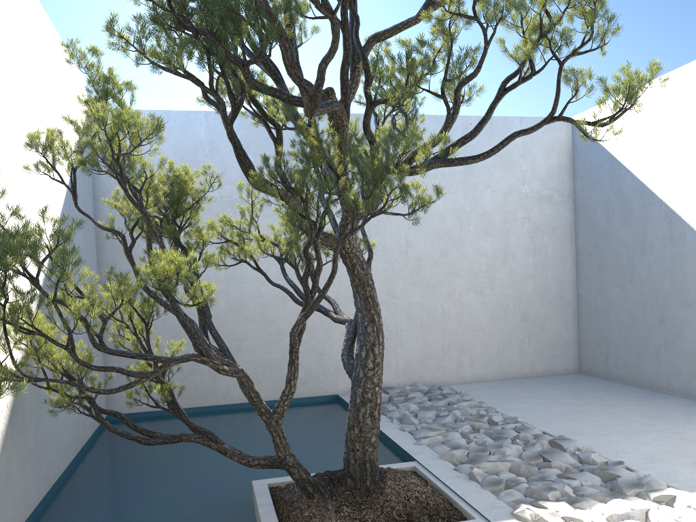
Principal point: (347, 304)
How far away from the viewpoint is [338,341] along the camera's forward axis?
19.5 ft

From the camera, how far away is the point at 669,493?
286 centimetres

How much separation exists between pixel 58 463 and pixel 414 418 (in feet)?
8.21

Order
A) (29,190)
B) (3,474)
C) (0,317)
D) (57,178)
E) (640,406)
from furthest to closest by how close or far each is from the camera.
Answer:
(640,406) → (57,178) → (29,190) → (3,474) → (0,317)

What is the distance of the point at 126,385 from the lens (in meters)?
2.15

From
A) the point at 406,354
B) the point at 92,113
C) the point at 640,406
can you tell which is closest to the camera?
the point at 92,113

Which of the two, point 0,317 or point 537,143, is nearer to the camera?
point 0,317

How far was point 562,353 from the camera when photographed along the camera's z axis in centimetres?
651

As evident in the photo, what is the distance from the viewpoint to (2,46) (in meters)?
3.06

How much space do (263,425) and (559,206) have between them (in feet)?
12.8

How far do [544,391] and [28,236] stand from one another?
4867mm

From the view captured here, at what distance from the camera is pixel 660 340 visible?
535 centimetres

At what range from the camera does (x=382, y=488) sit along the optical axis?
9.68 ft

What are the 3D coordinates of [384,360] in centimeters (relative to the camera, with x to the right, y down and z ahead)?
(37, 56, 605)

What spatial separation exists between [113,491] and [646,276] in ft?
15.5

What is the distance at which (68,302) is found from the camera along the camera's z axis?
1.88 m

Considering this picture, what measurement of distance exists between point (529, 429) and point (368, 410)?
1782 millimetres

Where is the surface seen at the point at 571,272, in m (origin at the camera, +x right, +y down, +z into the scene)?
(2.42, -0.35, 6.50)

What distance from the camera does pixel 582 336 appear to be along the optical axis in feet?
21.2

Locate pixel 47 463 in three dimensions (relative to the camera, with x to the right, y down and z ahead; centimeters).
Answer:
(-172, 91, 345)

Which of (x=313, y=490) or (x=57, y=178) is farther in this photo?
(x=57, y=178)

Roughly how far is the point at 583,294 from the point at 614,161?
141cm
